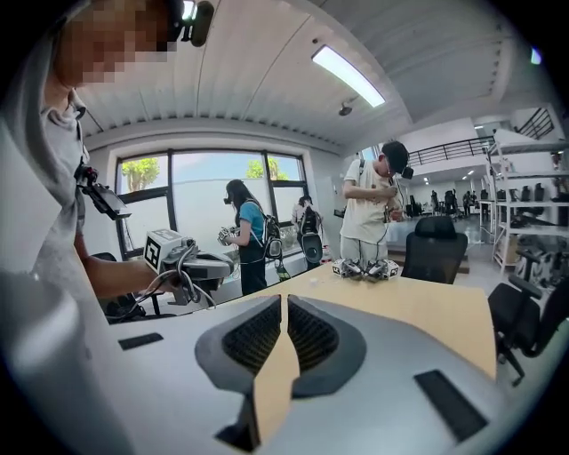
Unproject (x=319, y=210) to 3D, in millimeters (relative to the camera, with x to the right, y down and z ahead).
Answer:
(763, -385, 2740)

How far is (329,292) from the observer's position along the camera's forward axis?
626 millimetres

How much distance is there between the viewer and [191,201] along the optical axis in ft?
5.947

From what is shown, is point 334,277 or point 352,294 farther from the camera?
point 334,277

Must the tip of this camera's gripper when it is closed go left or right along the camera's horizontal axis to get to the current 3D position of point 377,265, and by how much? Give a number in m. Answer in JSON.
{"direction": "right", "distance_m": 0.502}

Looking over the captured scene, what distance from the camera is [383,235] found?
0.871 metres

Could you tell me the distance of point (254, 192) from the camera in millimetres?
2343

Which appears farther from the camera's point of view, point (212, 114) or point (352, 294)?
point (212, 114)

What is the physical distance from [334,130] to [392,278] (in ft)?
9.645

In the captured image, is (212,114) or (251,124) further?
(251,124)

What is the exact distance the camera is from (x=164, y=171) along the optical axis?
1.569 metres

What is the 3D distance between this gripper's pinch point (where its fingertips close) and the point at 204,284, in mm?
203

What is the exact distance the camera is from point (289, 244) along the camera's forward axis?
276.3cm

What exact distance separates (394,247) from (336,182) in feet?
9.370

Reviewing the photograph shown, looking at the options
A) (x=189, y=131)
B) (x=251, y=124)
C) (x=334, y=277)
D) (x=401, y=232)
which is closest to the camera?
(x=334, y=277)

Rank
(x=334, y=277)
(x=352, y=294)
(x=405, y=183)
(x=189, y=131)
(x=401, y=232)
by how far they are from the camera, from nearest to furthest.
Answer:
1. (x=352, y=294)
2. (x=334, y=277)
3. (x=189, y=131)
4. (x=401, y=232)
5. (x=405, y=183)

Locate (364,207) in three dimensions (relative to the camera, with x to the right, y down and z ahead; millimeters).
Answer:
(592, -153, 880)

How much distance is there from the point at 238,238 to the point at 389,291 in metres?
1.089

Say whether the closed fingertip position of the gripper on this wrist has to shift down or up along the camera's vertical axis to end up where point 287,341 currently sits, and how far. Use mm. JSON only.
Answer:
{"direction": "down", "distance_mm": 333}

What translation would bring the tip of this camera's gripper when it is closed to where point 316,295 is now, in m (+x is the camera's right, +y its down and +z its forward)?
(0.173, 0.285, 0.520)

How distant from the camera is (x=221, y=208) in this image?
2.061 metres

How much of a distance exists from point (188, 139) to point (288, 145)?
1706 millimetres

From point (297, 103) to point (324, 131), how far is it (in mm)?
1040

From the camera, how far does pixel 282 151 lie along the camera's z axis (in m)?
2.510

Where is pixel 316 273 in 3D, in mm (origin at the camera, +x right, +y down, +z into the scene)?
(224, 305, 874)

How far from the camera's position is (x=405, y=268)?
0.867 metres

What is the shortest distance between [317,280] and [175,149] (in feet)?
8.581
